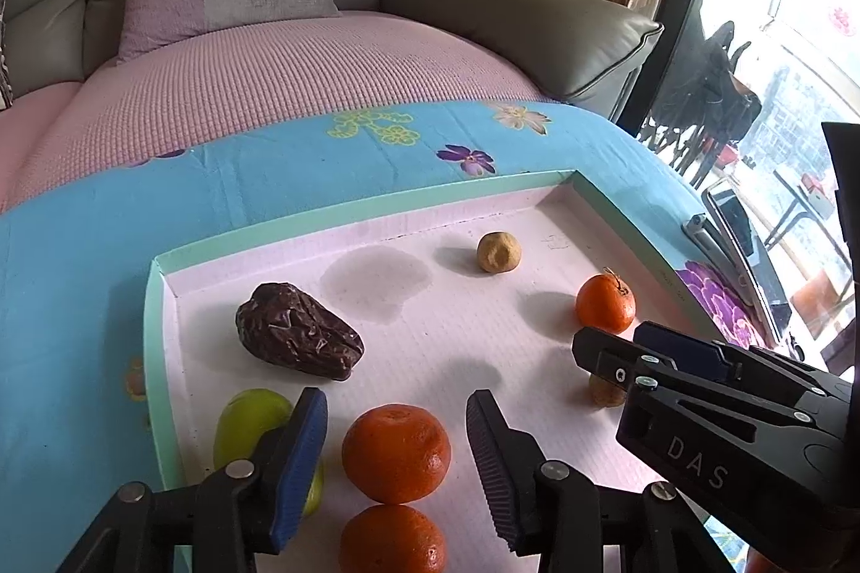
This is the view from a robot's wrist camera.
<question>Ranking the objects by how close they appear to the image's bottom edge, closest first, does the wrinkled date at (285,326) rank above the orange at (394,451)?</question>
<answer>no</answer>
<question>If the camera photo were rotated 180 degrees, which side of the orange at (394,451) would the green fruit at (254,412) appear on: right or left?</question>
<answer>right</answer>
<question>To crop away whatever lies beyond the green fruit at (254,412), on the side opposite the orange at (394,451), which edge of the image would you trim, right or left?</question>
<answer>left</answer>
